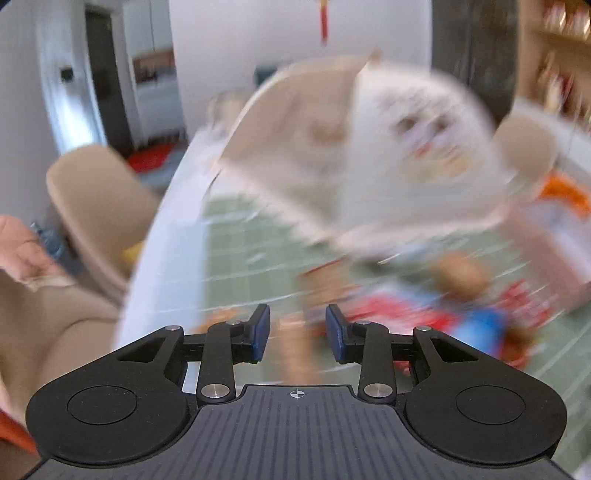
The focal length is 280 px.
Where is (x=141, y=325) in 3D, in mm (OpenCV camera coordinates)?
(-174, 91, 270)

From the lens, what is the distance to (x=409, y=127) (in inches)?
14.16

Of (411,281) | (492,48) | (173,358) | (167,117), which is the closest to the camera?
(173,358)

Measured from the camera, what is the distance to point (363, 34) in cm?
141.9

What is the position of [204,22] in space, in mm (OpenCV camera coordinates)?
(-563, -1384, 1236)

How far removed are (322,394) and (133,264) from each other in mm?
861

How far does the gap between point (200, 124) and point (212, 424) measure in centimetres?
191.8

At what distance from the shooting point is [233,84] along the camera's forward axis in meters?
1.538

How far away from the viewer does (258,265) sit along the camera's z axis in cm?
34.0

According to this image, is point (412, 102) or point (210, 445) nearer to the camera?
point (210, 445)

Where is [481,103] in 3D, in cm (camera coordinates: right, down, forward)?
(111.0, -84.3, 120.8)

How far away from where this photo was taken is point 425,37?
1.417 m

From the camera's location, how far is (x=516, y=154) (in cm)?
93.9

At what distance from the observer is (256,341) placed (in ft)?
0.319

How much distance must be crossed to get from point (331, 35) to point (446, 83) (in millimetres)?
1490

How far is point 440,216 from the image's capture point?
377 millimetres

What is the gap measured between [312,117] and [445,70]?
1504 mm

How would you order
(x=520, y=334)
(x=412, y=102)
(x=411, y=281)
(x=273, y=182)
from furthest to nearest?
(x=273, y=182) → (x=412, y=102) → (x=411, y=281) → (x=520, y=334)

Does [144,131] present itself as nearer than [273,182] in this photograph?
No

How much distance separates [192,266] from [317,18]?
5.908 feet

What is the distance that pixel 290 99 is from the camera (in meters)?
0.610

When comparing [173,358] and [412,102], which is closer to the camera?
[173,358]

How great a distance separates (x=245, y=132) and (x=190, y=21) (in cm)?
140.0
